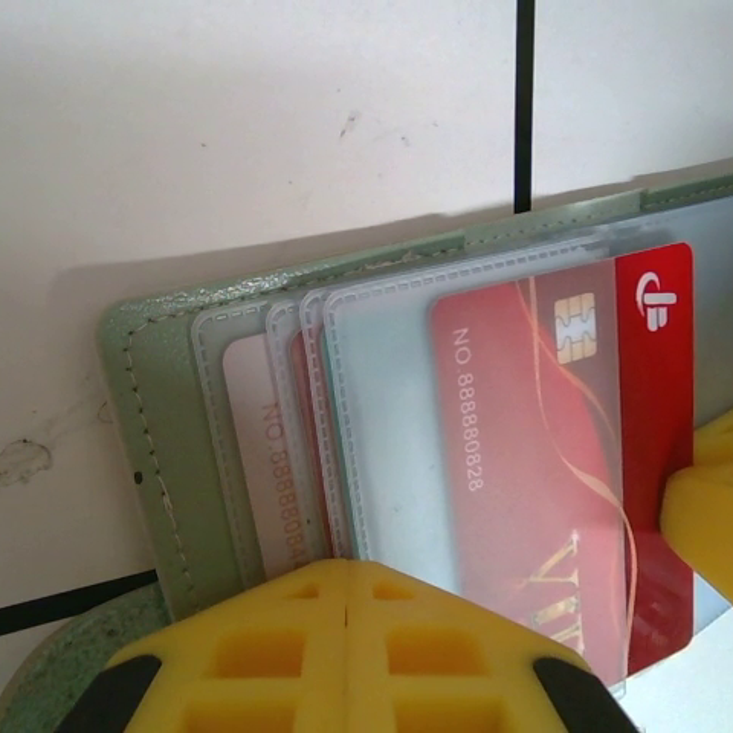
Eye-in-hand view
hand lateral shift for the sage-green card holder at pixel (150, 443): left by 3 centimeters
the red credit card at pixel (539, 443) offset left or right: right by 3 centimeters
